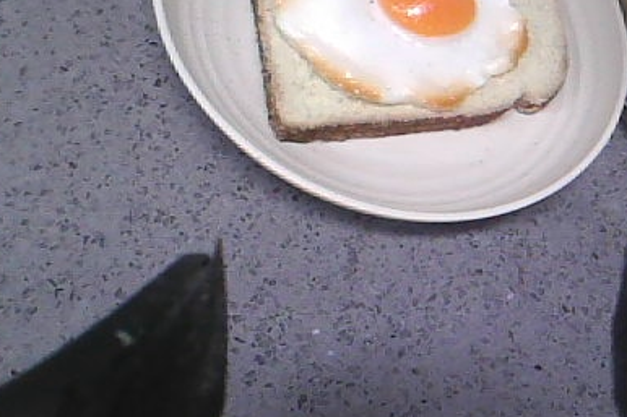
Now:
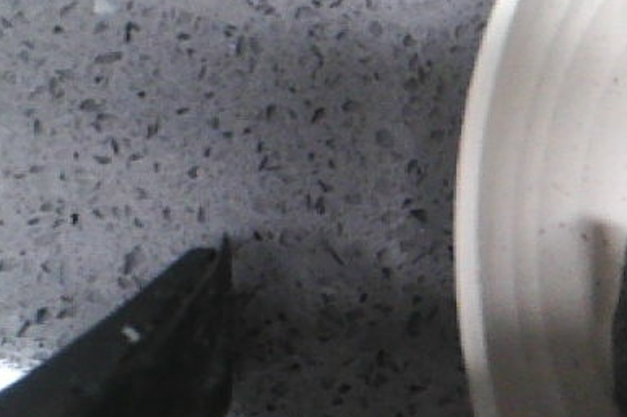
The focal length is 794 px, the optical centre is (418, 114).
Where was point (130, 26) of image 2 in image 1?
out of view
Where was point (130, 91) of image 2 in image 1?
[13, 9]
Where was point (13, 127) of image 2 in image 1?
out of view
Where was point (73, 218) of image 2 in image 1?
out of view
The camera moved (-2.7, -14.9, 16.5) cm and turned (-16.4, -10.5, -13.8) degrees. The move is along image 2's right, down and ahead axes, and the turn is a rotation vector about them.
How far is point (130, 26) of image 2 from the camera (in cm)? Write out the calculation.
Match in image 1: out of view, so can't triangulate
Estimated depth ≈ 13.0 cm
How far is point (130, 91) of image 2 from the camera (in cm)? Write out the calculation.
Match in image 1: (13, 9)
Lens distortion: small
Corrected for the turn = (13, 9) rotated by (16.4, 10.5, 13.8) degrees = (217, -302)
Disparity in y = -302 - 91 = -393 px
Pixels from centre = -302 - 114 = -416 px
Depth = (focal length · move down - pixels from centre · move ahead) / disparity = (794 · (-14.9) - (-416) · 16.5) / (-393) = (-11830.6 - (-6864)) / (-393) = -4966.6 / (-393) = 12.6 cm
